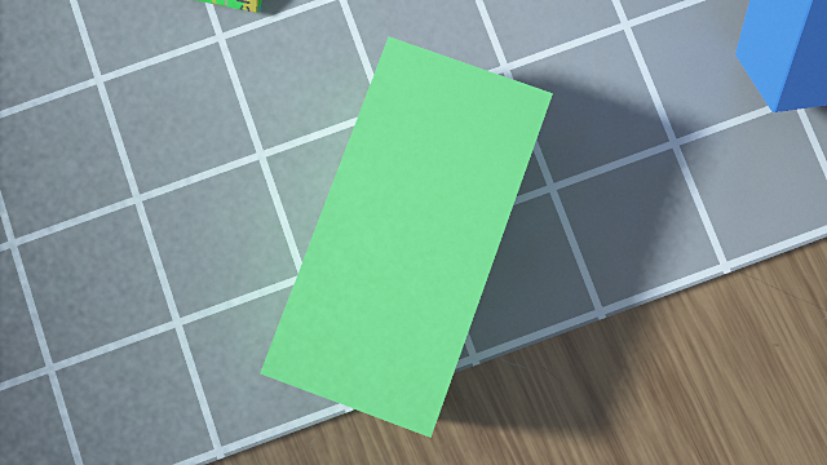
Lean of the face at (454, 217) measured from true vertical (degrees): 90 deg
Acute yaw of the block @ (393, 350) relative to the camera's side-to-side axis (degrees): 70 deg
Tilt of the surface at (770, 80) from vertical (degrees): 0 deg
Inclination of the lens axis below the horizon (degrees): 83 deg
